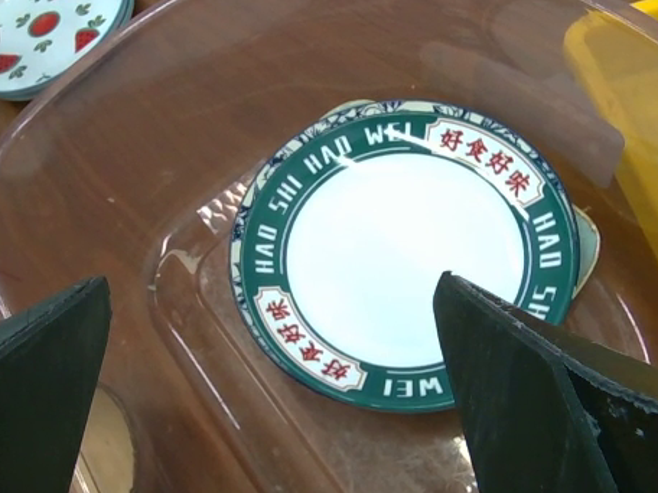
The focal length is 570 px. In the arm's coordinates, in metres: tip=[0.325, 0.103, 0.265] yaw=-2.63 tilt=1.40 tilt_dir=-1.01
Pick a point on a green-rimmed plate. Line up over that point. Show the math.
Green-rimmed plate: at (394, 195)
Spot straight below the gripper: (382, 436)
Gap right in the image ≈ 0.026 m
Gap up in the image ≈ 0.145 m
Image right, in the arm's axes = (cos(yaw), sin(yaw)) = (cos(-2.63), sin(-2.63)) = (-0.872, -0.490)
Image up, in the arm's axes = (-sin(yaw), cos(yaw)) = (0.490, -0.872)
Move = gap right * image right + gap up * image up = 0.026 * (-0.872, -0.490) + 0.145 * (0.490, -0.872) = (0.048, -0.139) m
New position = tip + move = (0.325, 0.103) + (0.048, -0.139) = (0.373, -0.036) m
Length of the move = sqrt(0.048^2 + (-0.139)^2) = 0.147 m
Lined up before the move (within 0.02 m)? 0.147 >= 0.02, so no
